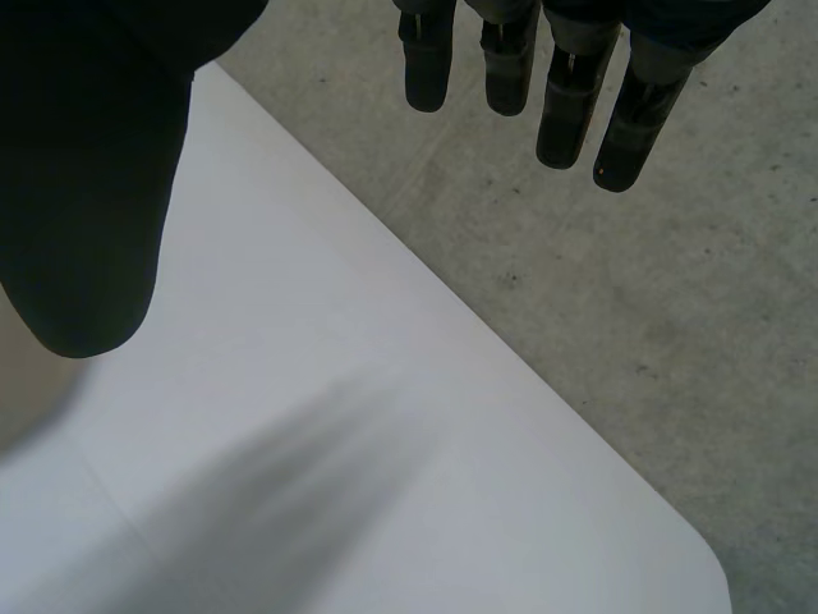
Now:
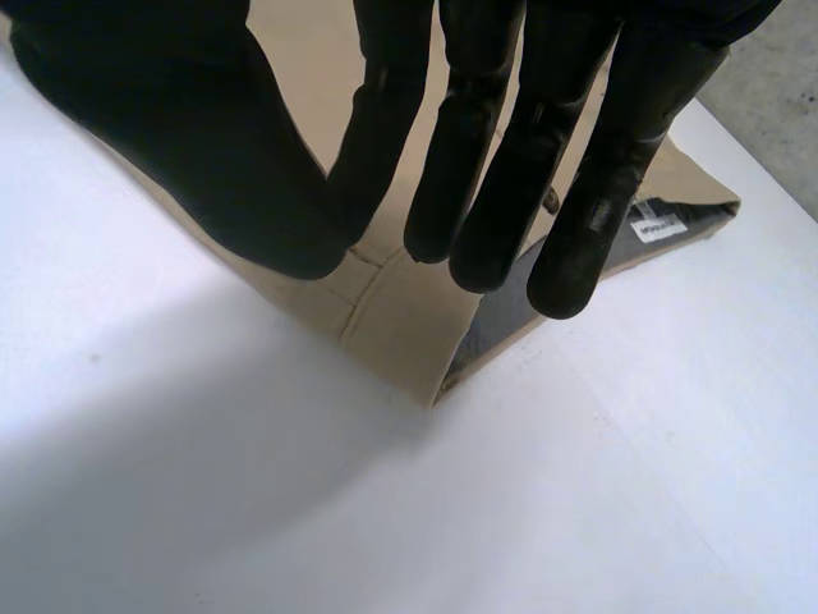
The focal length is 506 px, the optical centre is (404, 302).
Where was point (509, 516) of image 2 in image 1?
out of view
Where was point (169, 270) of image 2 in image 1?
out of view
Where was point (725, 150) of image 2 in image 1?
[455, 322]
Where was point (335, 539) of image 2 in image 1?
out of view
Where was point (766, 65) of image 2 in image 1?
[479, 250]
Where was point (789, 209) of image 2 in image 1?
[512, 368]
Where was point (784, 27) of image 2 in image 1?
[484, 223]
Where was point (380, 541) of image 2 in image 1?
out of view
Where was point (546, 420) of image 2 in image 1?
out of view
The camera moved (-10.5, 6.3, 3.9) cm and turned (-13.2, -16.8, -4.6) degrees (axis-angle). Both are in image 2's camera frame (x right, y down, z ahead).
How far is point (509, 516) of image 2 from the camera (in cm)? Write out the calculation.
Same point in image 1: out of view, so can't triangulate
Estimated depth: about 18.5 cm
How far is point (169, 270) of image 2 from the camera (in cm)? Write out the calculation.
Same point in image 1: out of view, so can't triangulate
Estimated depth: about 17.7 cm
